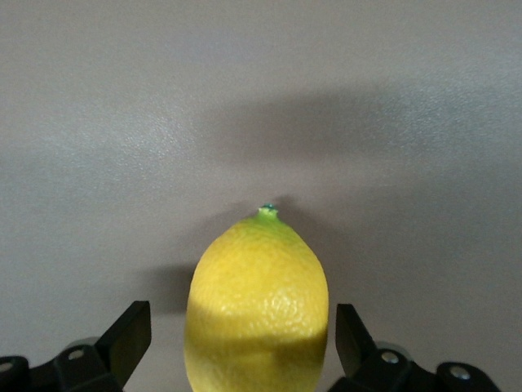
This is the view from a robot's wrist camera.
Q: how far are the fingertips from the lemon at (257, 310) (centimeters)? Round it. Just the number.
5

